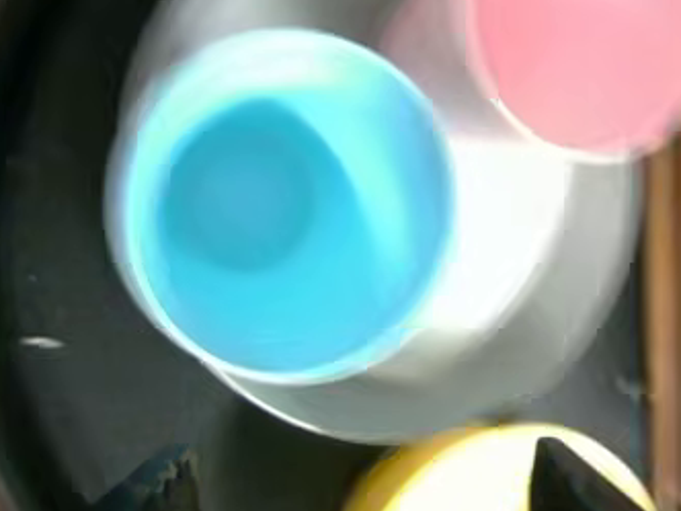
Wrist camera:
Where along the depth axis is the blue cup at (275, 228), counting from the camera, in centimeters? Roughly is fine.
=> 22 cm
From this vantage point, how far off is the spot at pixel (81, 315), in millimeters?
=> 219 mm
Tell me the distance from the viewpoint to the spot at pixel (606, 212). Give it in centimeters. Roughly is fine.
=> 26 cm
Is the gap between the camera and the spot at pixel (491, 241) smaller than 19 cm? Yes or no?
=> No
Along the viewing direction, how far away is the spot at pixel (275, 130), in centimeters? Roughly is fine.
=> 22 cm
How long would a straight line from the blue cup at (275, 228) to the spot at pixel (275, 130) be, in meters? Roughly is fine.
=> 0.03 m
